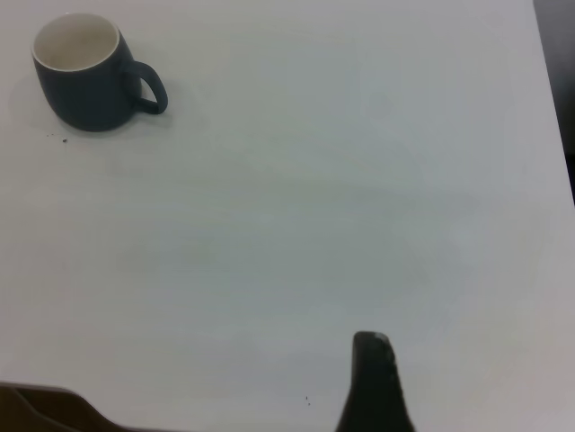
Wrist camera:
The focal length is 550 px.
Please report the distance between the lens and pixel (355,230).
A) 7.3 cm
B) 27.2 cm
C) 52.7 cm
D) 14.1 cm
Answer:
C)
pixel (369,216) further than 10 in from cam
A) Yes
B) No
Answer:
A)
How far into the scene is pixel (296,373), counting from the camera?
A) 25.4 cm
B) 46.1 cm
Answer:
B)
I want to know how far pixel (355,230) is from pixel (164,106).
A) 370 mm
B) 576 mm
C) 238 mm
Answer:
C)
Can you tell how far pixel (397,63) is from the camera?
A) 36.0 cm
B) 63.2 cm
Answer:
B)
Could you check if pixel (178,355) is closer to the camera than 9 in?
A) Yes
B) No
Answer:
B)
